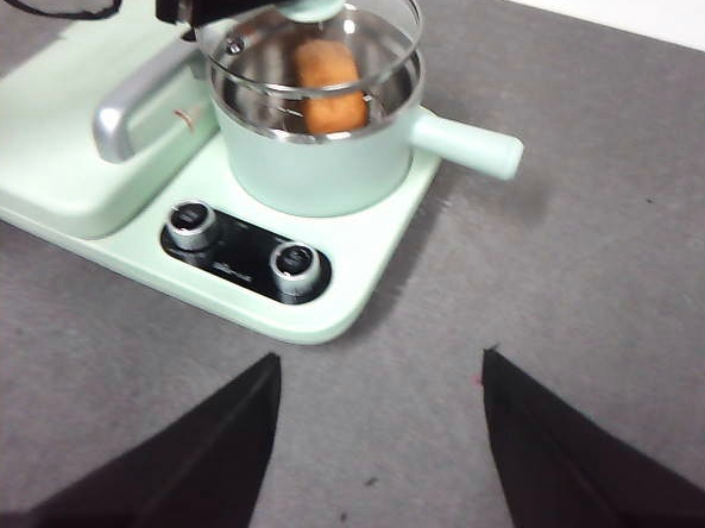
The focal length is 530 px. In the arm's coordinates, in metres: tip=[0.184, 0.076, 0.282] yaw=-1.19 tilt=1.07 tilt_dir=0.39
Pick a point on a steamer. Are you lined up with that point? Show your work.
Steamer: pixel (316, 154)
Where the gripper would land if it went straight down: below the image
Offset right in the image: about -0.045 m
Offset up in the image: about 0.218 m
Image right, in the arm's axes = (cos(yaw), sin(yaw)) = (cos(-1.19), sin(-1.19)) = (0.372, -0.928)
Image up, in the arm's axes = (-sin(yaw), cos(yaw)) = (0.928, 0.372)
Move = offset right * image right + offset up * image up = -0.045 * (0.372, -0.928) + 0.218 * (0.928, 0.372) = (0.186, 0.123) m
Goal = tip + move = (0.184, 0.076) + (0.186, 0.123) = (0.370, 0.199) m
Distance to move = sqrt(0.186^2 + 0.123^2) = 0.223 m
Lined up (within 0.02 m)? 0.223 >= 0.02, so no
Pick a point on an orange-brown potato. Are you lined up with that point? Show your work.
Orange-brown potato: pixel (329, 81)
Where the gripper would land if it went straight down: below the image
Offset right in the image: about -0.040 m
Offset up in the image: about 0.278 m
Image right, in the arm's axes = (cos(yaw), sin(yaw)) = (cos(-1.19), sin(-1.19)) = (0.372, -0.928)
Image up, in the arm's axes = (-sin(yaw), cos(yaw)) = (0.928, 0.372)
Move = offset right * image right + offset up * image up = -0.040 * (0.372, -0.928) + 0.278 * (0.928, 0.372) = (0.243, 0.141) m
Goal = tip + move = (0.184, 0.076) + (0.243, 0.141) = (0.427, 0.217) m
Distance to move = sqrt(0.243^2 + 0.141^2) = 0.281 m
Lined up (within 0.02 m)? 0.281 >= 0.02, so no
